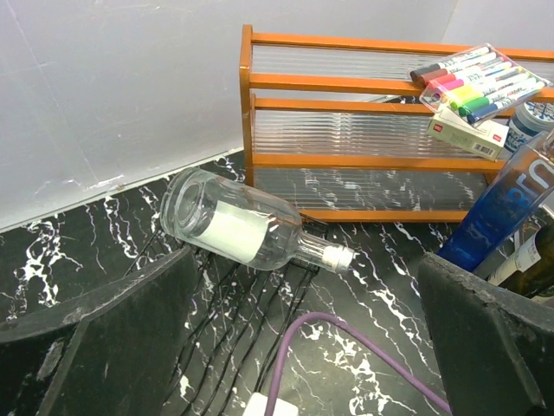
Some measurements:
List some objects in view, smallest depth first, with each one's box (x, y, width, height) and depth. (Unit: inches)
- colored marker set: [410, 44, 141, 82]; 16.9 in
- clear glass bottle: [161, 168, 193, 105]; 17.7 in
- small white box: [427, 108, 82, 52]; 21.8 in
- black wire rack: [126, 216, 202, 200]; 22.1 in

